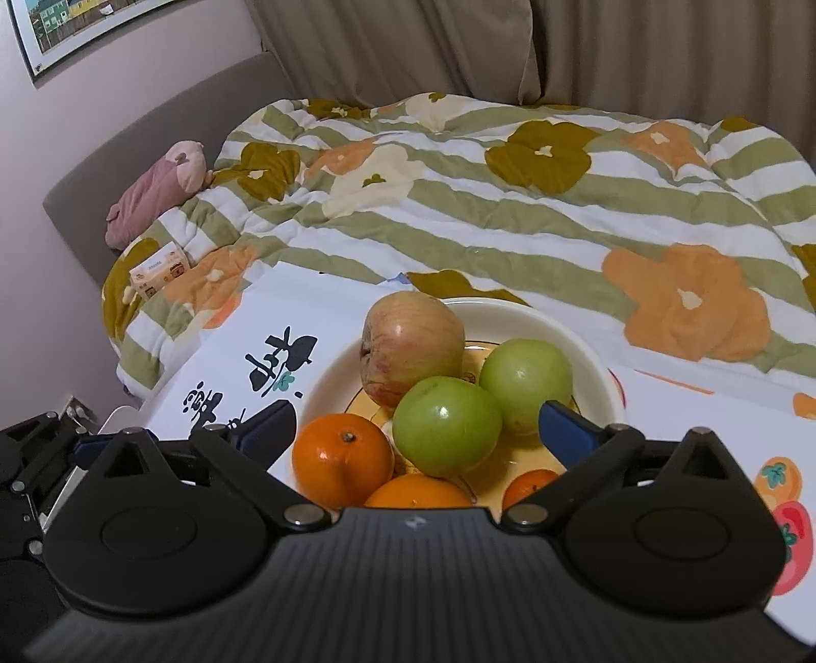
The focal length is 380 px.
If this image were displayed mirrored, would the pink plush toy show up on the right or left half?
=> right
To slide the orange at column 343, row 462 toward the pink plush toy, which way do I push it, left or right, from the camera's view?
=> left
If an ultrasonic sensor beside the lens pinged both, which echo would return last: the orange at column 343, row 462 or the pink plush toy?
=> the pink plush toy
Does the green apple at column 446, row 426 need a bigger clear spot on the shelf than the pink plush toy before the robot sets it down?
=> no
